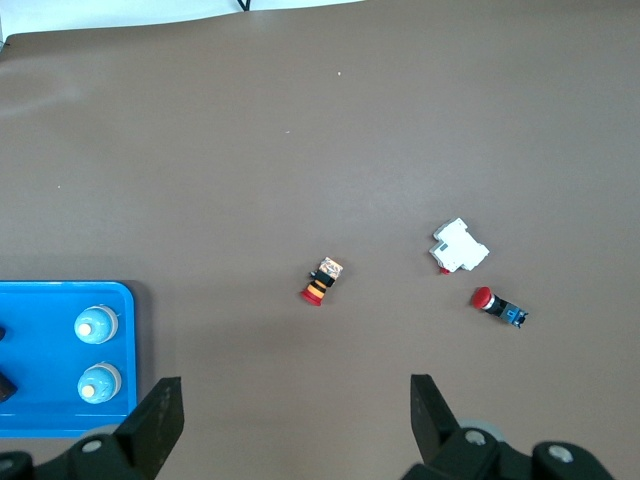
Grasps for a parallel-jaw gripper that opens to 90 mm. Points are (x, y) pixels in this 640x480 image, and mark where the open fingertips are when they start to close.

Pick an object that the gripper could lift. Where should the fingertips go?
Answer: [[489, 319], [504, 293]]

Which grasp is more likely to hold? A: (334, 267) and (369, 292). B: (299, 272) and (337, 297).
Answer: B

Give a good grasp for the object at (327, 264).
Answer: [[308, 271], [336, 288]]

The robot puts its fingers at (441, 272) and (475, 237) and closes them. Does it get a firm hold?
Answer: Yes

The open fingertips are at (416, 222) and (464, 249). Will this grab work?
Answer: No

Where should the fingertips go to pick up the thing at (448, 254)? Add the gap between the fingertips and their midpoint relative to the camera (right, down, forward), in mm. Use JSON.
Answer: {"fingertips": [[427, 253], [481, 240]], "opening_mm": 90, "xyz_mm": [215, 9, 629]}

